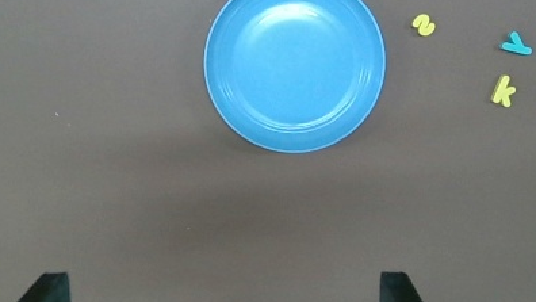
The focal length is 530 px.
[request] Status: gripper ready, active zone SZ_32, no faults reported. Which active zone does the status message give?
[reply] SZ_32
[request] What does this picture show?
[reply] A round blue plate and three small foam-like letter shapes, two yellow and one blue, lie on a plain surface, with two dark gripper tips at the bottom edge.
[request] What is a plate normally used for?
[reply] Serving or holding food
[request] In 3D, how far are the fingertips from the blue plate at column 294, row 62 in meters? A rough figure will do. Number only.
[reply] 0.43
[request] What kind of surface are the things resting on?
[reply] They are on a plain, flat, greyish-brown surface.
